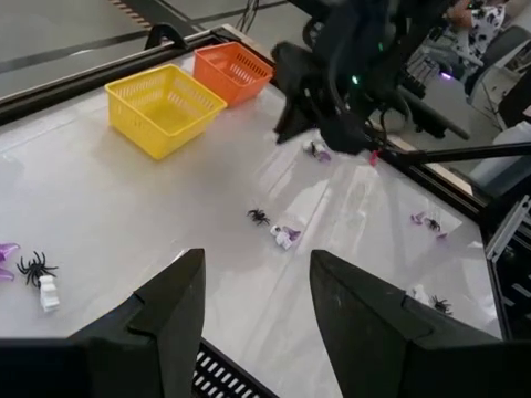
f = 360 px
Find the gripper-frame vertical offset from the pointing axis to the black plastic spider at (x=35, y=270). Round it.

Down: 11 centimeters.

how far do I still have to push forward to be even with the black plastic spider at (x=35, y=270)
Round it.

18 centimeters.

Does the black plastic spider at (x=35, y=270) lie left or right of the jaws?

Left.

